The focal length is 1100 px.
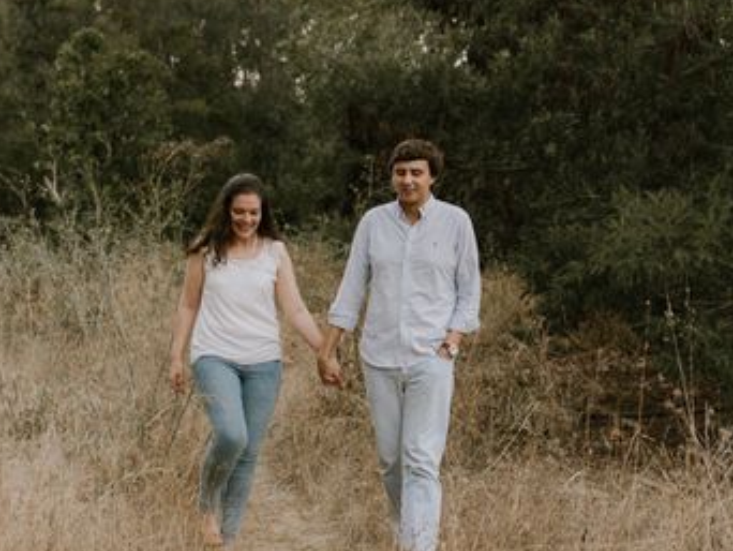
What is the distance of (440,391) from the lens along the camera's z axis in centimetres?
463

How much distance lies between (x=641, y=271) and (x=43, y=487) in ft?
12.7

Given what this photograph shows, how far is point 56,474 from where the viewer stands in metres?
5.31

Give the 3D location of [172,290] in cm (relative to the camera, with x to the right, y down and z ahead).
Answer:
(-173, 13, 992)

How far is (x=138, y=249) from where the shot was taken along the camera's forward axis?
1048cm

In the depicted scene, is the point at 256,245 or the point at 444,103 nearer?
the point at 256,245

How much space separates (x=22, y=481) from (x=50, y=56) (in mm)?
17298

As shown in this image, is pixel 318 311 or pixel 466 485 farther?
pixel 318 311

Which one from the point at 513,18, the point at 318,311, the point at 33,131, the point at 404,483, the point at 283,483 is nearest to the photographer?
the point at 404,483

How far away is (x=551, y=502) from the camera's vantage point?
5059 mm

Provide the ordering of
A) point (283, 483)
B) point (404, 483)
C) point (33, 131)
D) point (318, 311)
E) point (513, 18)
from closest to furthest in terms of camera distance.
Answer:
point (404, 483)
point (283, 483)
point (513, 18)
point (318, 311)
point (33, 131)

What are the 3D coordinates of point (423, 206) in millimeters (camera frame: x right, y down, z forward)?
(248, -298, 4748)

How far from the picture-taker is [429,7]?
8.69 meters

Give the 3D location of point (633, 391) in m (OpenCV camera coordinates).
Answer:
(1.67, 0.72, 6.79)

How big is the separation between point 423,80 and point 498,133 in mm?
706

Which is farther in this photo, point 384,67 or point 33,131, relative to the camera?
point 33,131

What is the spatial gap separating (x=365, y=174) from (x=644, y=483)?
4.17 metres

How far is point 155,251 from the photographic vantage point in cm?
1028

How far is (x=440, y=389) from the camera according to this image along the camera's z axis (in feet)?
15.2

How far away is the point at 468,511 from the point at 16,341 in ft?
14.4

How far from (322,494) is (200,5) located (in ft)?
54.7

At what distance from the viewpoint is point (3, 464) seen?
5.43 meters

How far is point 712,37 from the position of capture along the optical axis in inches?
297
